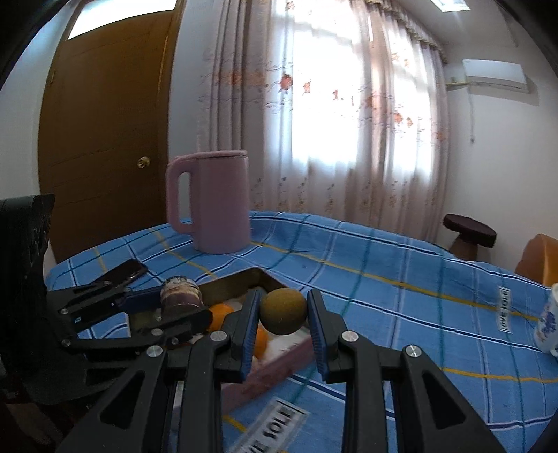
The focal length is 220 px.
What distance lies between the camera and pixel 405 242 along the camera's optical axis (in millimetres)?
367

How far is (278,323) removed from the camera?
0.104m

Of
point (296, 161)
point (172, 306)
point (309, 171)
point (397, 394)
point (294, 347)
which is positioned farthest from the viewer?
point (309, 171)

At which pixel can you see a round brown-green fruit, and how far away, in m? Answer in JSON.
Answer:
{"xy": [283, 311], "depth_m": 0.104}

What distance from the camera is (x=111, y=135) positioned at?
69.0 centimetres

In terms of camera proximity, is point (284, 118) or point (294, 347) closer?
point (294, 347)

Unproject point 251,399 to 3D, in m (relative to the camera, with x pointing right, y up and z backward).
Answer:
(-0.028, -0.151, -0.161)

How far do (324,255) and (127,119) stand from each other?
1.078m

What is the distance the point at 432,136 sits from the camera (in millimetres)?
1520

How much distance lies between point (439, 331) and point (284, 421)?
0.240m

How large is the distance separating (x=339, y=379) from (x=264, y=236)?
0.451 m

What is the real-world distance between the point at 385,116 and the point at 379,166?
1.279ft

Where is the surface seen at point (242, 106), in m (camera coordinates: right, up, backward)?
(-0.192, 0.655, -0.894)

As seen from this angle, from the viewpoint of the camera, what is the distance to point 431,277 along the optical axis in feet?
1.011

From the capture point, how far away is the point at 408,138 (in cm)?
142.2

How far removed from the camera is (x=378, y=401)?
0.144 ft

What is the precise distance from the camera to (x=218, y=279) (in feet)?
0.903

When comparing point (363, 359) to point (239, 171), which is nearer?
point (363, 359)
